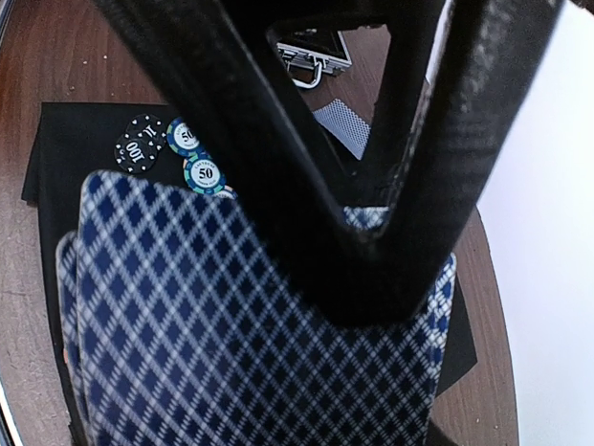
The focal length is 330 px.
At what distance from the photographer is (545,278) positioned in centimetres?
45.0

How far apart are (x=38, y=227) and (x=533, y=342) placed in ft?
2.403

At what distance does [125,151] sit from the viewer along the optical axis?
0.246m

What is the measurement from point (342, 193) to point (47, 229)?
0.233 metres

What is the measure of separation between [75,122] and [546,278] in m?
0.692

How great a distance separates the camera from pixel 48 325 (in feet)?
0.612

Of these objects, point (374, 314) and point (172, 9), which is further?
point (374, 314)

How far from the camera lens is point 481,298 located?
18.84 inches

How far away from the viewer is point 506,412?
45.8 cm

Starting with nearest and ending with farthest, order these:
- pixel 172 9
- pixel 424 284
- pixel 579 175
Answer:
pixel 172 9, pixel 424 284, pixel 579 175

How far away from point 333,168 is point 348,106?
1.221ft

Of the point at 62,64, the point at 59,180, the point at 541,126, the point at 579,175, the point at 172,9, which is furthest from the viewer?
the point at 541,126

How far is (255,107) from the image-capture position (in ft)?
0.114

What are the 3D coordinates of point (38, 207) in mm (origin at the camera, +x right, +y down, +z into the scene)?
(-202, -12, 198)

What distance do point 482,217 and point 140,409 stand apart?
63.2 cm

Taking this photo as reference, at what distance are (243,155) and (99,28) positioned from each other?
1.206ft

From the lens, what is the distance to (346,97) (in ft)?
1.399

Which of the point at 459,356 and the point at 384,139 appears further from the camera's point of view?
the point at 459,356

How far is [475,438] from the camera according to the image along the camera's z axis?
0.394 metres

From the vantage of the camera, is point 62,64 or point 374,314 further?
point 62,64

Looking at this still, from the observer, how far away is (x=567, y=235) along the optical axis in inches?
16.24

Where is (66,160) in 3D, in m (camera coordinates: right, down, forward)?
(-0.189, -0.051, 0.217)

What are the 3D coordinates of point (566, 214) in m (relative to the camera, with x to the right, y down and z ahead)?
(0.449, -0.013, 0.412)
